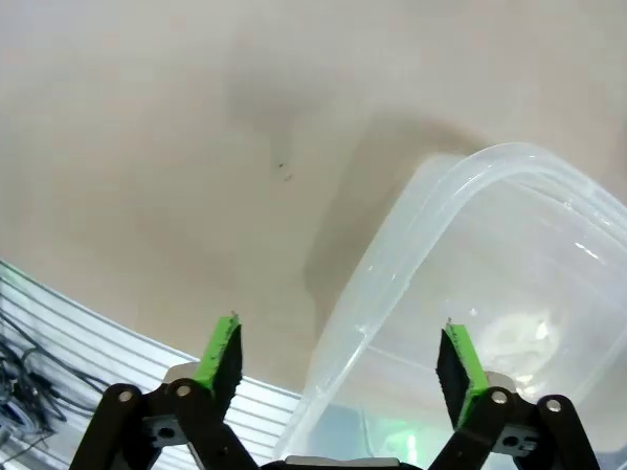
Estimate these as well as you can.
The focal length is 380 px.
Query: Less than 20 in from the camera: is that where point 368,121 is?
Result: yes
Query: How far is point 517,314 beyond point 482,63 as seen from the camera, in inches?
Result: 2.4 in
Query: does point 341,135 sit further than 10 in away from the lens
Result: no
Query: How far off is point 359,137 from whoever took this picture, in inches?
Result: 8.0 in
